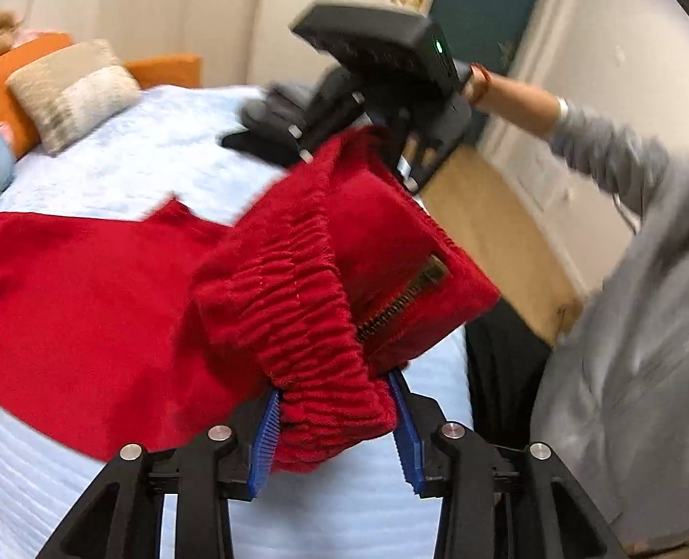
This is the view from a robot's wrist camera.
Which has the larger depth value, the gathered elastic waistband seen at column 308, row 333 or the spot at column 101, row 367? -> the spot at column 101, row 367
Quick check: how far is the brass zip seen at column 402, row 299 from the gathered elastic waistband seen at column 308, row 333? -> 0.033 meters
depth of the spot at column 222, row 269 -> 0.111 meters
